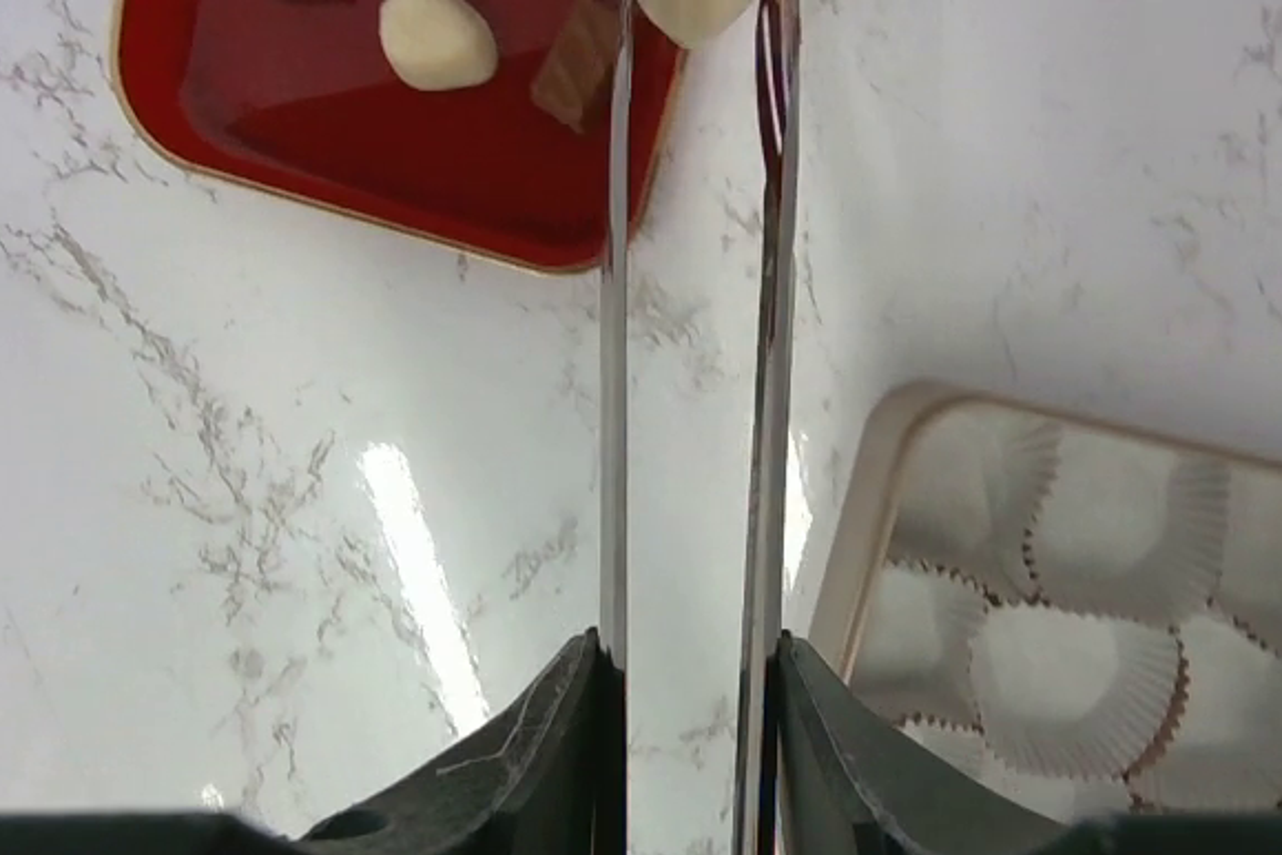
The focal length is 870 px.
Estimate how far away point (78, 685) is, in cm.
33.1
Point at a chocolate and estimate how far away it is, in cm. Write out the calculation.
Position in the image: (572, 83)
Edge pixels: (553, 46), (610, 75)
Span in pixels = √((610 − 553)² + (75 − 46)²) = 64 px
Actual span ≈ 1.9 cm
Distance from the camera = focal length × actual span ÷ span in pixels = 870 × 1.9 ÷ 64 = 25.8 cm
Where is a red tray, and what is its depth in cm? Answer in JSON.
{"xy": [266, 94], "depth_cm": 27.9}
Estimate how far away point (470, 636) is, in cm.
32.7
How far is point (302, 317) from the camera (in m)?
0.298
